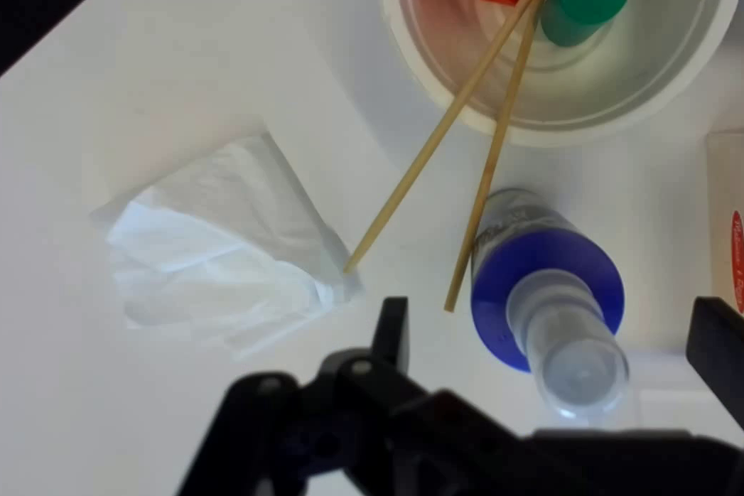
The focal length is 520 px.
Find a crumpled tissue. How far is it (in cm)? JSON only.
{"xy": [219, 234], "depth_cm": 28.6}
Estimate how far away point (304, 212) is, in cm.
29.9
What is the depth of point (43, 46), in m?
0.290
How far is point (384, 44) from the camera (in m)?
0.285
